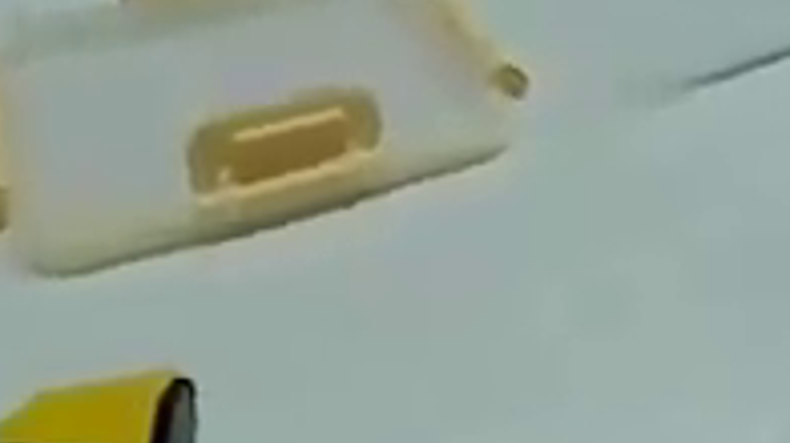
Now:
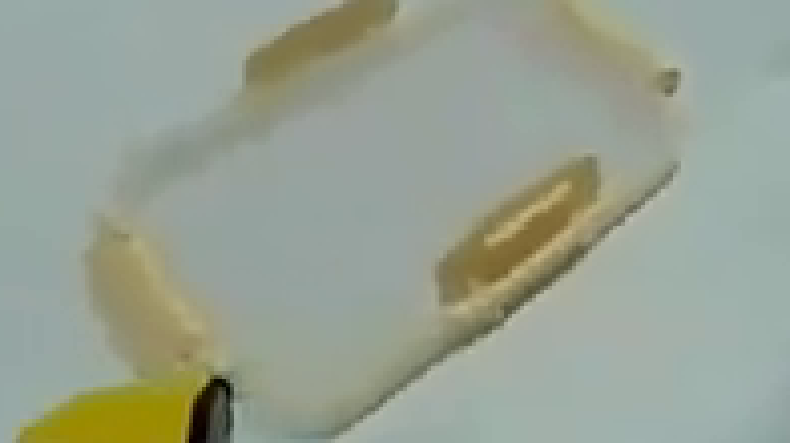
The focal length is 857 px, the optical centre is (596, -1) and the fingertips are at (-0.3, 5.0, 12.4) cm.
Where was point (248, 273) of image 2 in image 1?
[66, 134]
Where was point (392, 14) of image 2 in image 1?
out of view
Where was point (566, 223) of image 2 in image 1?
[340, 152]
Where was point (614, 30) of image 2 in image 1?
[474, 28]
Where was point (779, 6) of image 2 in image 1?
[666, 47]
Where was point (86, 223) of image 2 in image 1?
out of view
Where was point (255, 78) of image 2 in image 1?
out of view
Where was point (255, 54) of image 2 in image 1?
out of view
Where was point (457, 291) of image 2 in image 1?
[207, 182]
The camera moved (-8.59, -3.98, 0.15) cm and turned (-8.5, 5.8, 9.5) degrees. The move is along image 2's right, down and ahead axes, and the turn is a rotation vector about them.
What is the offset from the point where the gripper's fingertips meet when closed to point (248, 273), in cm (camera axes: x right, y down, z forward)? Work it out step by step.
Match in image 1: (66, 134)
Lens distortion: too large to triangulate
Estimated depth: about 22.4 cm
Right of the camera: about -10.1 cm
Down from the camera: about 7.9 cm
From the fingertips = (right, down, depth) - fingertips = (-10.1, 7.9, 22.4) - (-0.3, 5.0, 12.4) = (-9.8, 2.9, 10.0) cm
If I closed now, would that point be between the fingertips? no
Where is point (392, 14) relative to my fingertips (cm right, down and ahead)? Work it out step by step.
Match in image 1: out of view, so can't triangulate
Estimated depth: about 28.9 cm
Right of the camera = (x - centre x) * depth / focal length = (392 - 596) * 28.9 / 857 = -6.9 cm
Down from the camera = (y - centre y) * depth / focal length = (14 - (-1)) * 28.9 / 857 = 0.5 cm
From the fingertips = (right, down, depth) - fingertips = (-6.9, 0.5, 28.9) - (-0.3, 5.0, 12.4) = (-6.6, -4.5, 16.5) cm
If I closed now, would that point be between the fingertips? no
